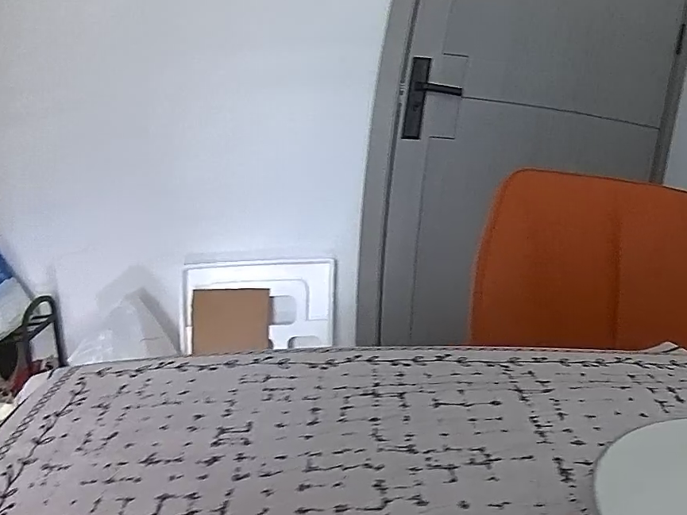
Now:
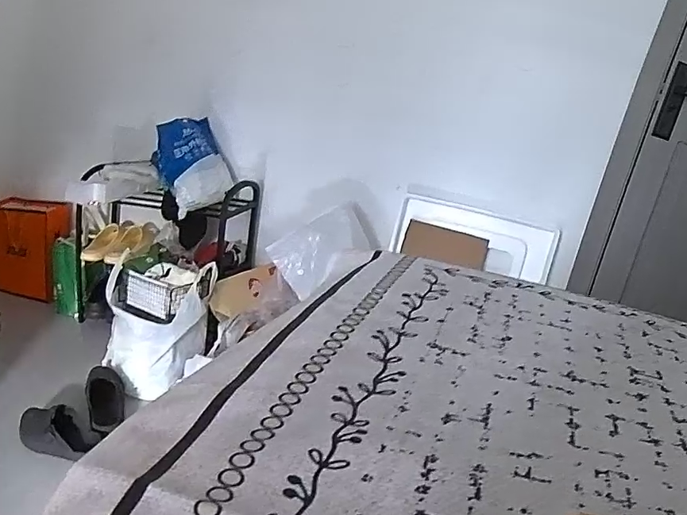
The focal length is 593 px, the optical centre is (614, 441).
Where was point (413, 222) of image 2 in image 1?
[196, 292]
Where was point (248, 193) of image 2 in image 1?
[45, 308]
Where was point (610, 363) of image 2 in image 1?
[201, 427]
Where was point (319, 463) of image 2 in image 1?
out of view
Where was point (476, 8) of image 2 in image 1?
[209, 63]
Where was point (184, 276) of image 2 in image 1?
[3, 409]
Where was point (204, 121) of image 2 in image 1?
out of view
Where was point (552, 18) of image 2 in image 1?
[282, 51]
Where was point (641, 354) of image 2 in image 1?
[243, 405]
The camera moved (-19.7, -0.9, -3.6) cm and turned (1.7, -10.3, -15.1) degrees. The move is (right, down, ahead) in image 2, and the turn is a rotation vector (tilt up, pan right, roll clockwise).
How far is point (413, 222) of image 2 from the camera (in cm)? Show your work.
Same point in image 1: (196, 292)
Lens distortion: too large to triangulate
Estimated depth ≈ 151.3 cm
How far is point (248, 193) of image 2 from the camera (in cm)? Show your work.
Same point in image 1: (45, 308)
Lens distortion: too large to triangulate
Estimated depth ≈ 138.4 cm
